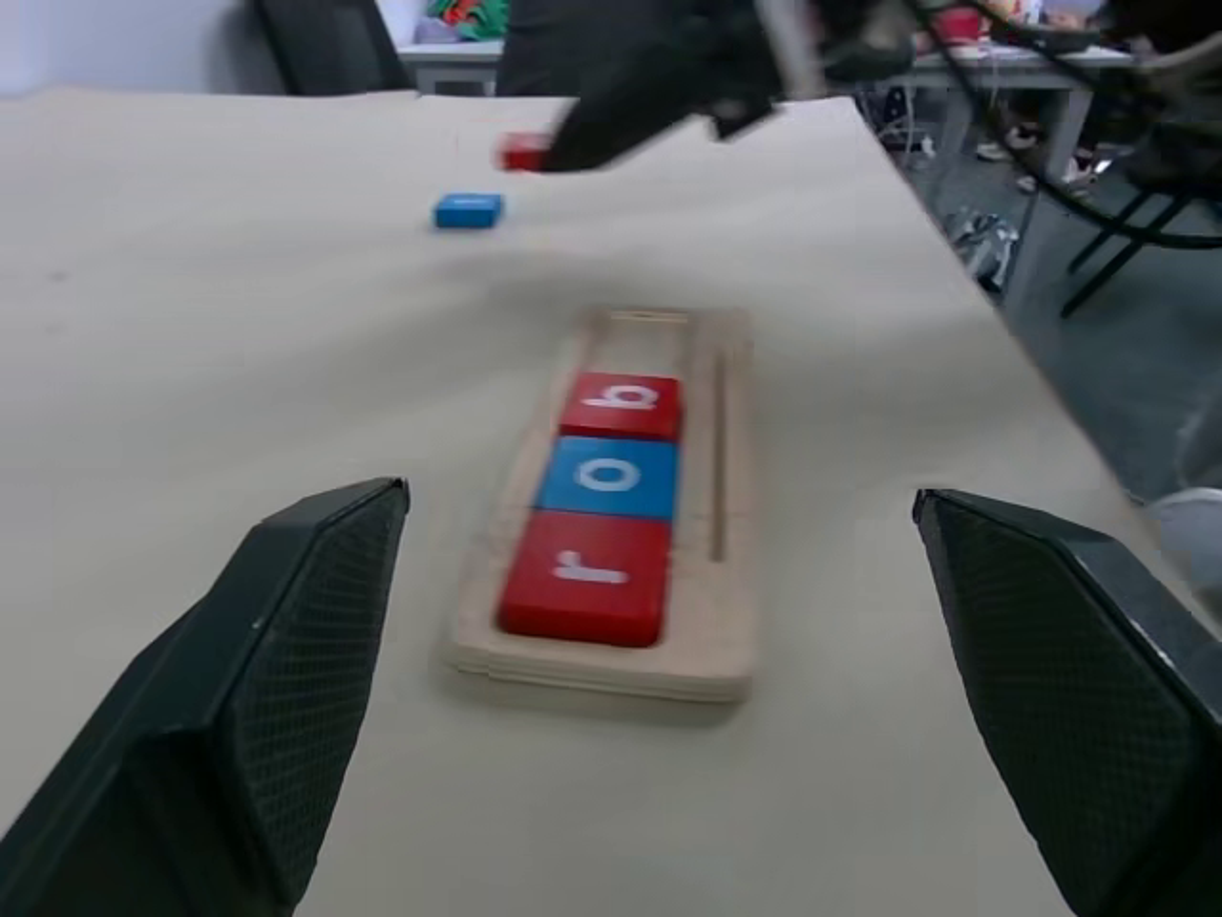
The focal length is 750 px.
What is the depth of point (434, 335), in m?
0.269
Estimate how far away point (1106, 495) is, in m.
0.195
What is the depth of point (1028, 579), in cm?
7.6
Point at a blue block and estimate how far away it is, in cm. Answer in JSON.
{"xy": [596, 476], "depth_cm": 17.3}
